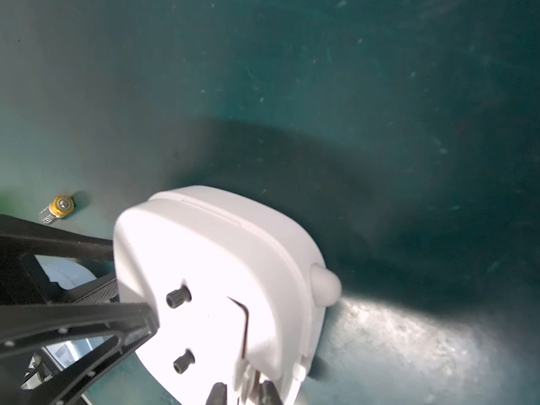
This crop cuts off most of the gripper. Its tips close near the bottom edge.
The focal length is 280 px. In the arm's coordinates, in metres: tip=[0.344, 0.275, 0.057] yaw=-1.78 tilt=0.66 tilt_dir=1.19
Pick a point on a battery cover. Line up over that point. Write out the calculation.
Battery cover: at (266, 329)
Spot straight below the gripper: (247, 387)
Error right in the picture ≈ 0.004 m
Error up in the picture ≈ 0.022 m
Picture right, in the arm's axes = (cos(yaw), sin(yaw)) = (cos(-1.78), sin(-1.78)) = (-0.208, -0.978)
Picture up, in the arm's axes = (-sin(yaw), cos(yaw)) = (0.978, -0.208)
Move = error right × picture right + error up × picture up = 0.004 × (-0.208, -0.978) + 0.022 × (0.978, -0.208) = (0.021, -0.008) m
Goal = tip + move = (0.344, 0.275) + (0.021, -0.008) = (0.365, 0.267) m
Distance to move = √(0.021² + (-0.008)²) = 0.022 m
Lined up before the move (within 0.02 m)? 0.022 ≥ 0.02, so no
